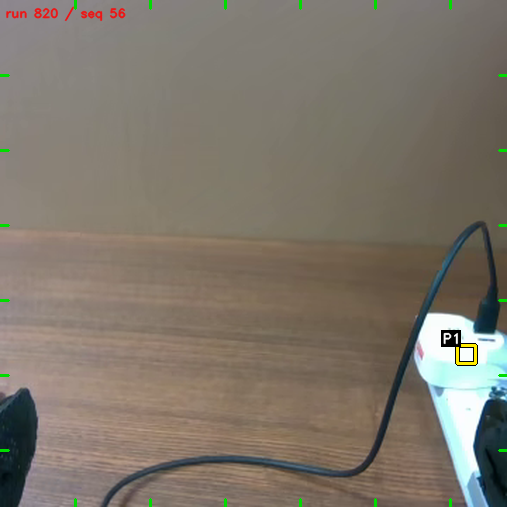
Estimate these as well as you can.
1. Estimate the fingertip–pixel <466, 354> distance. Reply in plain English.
Pixel <466, 354> lies roughly 281 millimeters from the fingertips.
